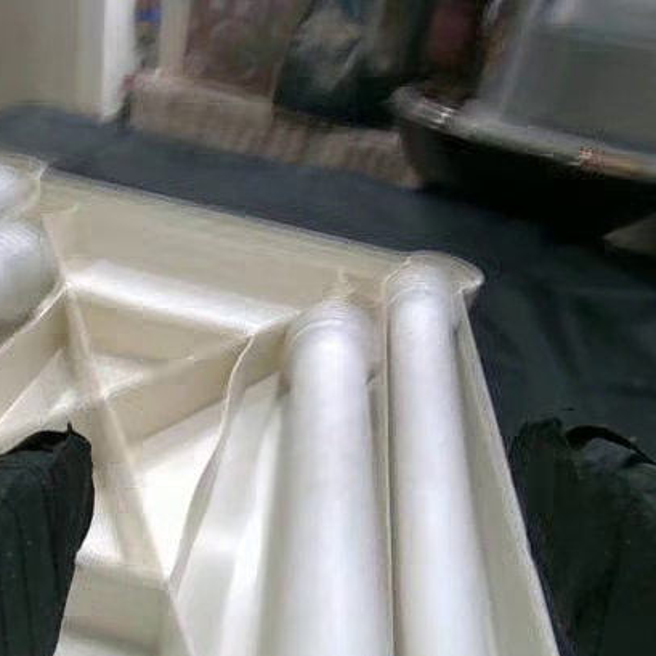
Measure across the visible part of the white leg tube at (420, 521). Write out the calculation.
True size: about 2.4 cm
Edge pixels: (391, 524), (471, 516)
Apparent size = sqrt((471 - 391)^2 + (524 - 516)^2) = 80 px
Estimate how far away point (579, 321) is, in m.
0.35
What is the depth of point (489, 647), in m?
0.17
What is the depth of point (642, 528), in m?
0.07
